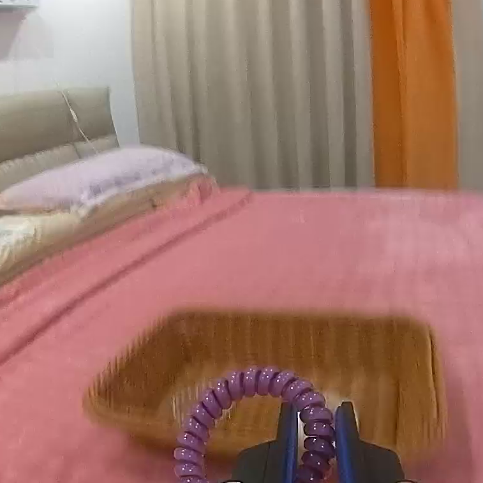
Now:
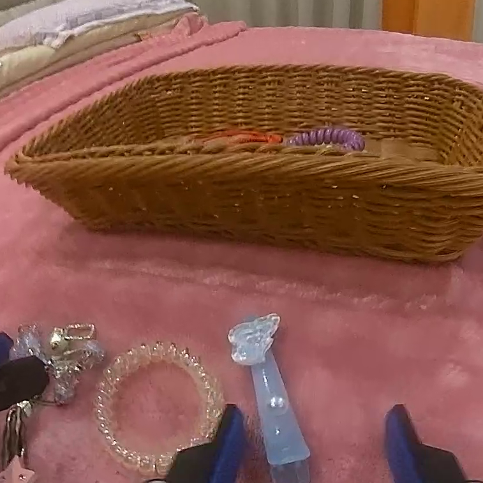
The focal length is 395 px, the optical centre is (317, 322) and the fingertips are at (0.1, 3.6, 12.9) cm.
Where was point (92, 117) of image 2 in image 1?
[139, 354]
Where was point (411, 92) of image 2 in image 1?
[376, 334]
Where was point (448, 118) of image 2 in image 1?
[403, 355]
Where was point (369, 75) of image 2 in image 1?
[344, 322]
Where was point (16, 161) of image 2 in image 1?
[91, 400]
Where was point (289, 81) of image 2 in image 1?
[285, 325]
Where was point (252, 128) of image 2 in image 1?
[258, 361]
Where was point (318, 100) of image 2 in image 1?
[308, 340]
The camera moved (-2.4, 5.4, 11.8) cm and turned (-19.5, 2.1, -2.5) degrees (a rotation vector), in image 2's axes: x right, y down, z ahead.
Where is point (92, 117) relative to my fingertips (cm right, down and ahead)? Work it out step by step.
Match in image 1: (139, 354)
Lens distortion: too large to triangulate
Depth ≈ 22.2 cm
Right of the camera ≈ -16.3 cm
Down from the camera ≈ -14.8 cm
From the fingertips = (right, down, depth) − fingertips = (-16.3, -14.8, 22.2) − (0.1, 3.6, 12.9) = (-16.4, -18.4, 9.3) cm
Between the fingers? no
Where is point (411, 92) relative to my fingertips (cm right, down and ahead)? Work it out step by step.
Match in image 1: (376, 334)
Lens distortion: too large to triangulate
Depth ≈ 25.3 cm
Right of the camera ≈ 7.0 cm
Down from the camera ≈ -17.2 cm
From the fingertips = (right, down, depth) − fingertips = (7.0, -17.2, 25.3) − (0.1, 3.6, 12.9) = (6.9, -20.8, 12.4) cm
Between the fingers? no
